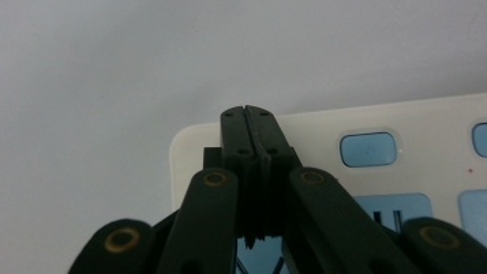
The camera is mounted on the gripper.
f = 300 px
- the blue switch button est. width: 12 mm
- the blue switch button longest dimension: 19 mm
